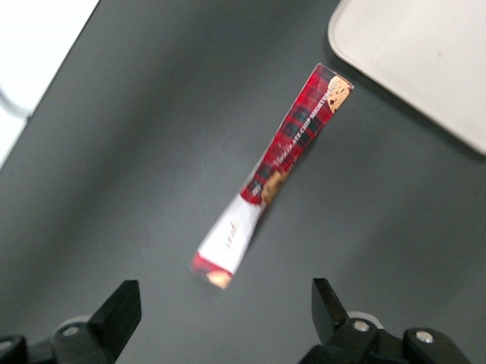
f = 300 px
Range to the red cookie box at (x=277, y=171)?
277 millimeters.
Range to the tray at (x=425, y=53)?
339 millimeters.
Could you work out how far sideways the hand must move to line up with the tray at (x=425, y=53)?
Right: 222 millimeters.
What is the up/down distance the TCP must travel in the tool frame to align with the red cookie box at (x=277, y=171)?
Up: 47 millimeters.
